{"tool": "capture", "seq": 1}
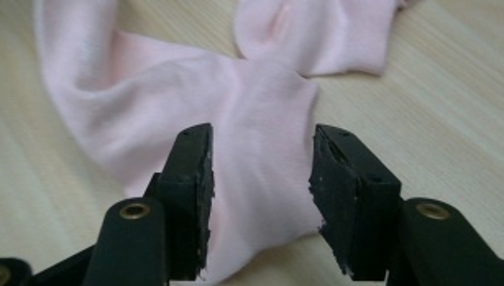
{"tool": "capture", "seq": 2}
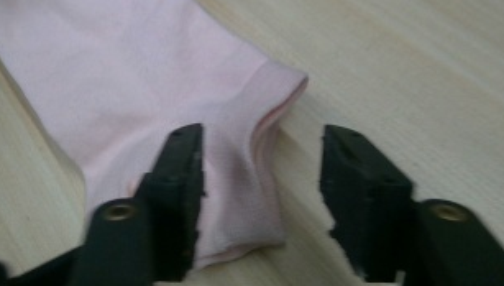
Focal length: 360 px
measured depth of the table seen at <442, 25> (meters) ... 0.15
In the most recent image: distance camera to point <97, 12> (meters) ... 0.17
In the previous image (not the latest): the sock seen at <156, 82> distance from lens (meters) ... 0.15
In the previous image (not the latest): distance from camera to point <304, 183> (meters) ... 0.13
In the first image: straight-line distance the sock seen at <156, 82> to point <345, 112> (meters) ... 0.08
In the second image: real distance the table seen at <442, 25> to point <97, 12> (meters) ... 0.16
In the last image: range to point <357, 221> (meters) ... 0.08
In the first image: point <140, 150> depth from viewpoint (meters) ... 0.14
